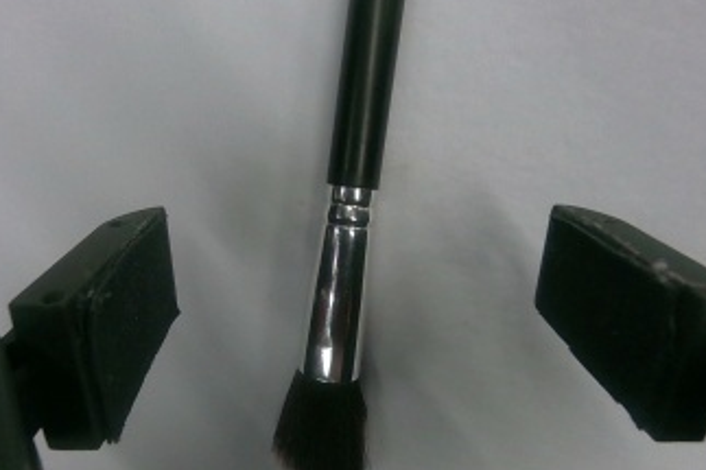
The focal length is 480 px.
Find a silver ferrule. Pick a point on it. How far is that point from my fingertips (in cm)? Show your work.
Where the fingertips would meet: pixel (360, 274), depth ~ 11.2 cm
Silver ferrule: pixel (331, 361), depth ~ 11.0 cm
Ahead = object depth - fingertip depth = 11.0 - 11.2 = -0.2 cm
Right of the fingertips ~ -0.7 cm
Down from the fingertips ~ 2.0 cm
Straight-line distance = sqrt(ahead**2 + right**2 + down**2) = sqrt((-0.2)**2 + (-0.7)**2 + 2.0**2) = 2.1 cm
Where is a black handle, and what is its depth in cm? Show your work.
Location: (370, 14)
Opposite edges: (341, 81), (391, 88)
Apparent size = sqrt((391 - 341)**2 + (88 - 81)**2) = 50 px
Real size ~ 1.1 cm
Depth = focal length * real size / apparent size = 480 * 1.1 / 50 = 10.6 cm
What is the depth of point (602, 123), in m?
0.107
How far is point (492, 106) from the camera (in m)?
0.107
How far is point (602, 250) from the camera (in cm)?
7.7
